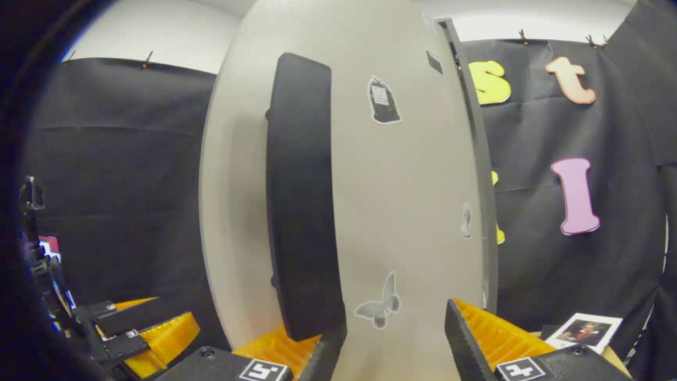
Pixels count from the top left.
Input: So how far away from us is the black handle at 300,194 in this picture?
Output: 10.5 centimetres.
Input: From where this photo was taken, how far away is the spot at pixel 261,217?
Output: 11.4 centimetres.
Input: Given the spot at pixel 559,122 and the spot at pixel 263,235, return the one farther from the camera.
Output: The spot at pixel 559,122.
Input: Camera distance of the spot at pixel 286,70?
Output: 10.7 centimetres.
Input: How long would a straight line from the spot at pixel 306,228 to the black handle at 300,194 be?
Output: 1.6 centimetres.
